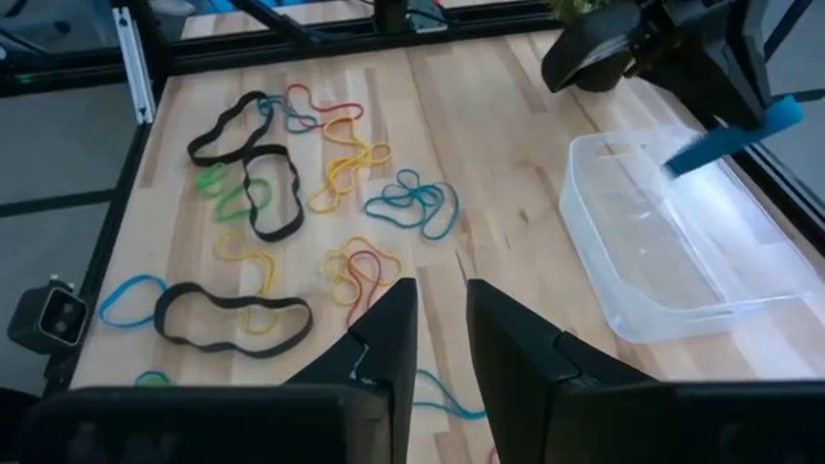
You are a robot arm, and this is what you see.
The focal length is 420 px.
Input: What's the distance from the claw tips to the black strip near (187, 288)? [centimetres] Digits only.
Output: 38.2
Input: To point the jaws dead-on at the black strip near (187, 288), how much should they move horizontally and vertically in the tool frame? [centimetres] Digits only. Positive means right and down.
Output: (-23.0, 14.3)
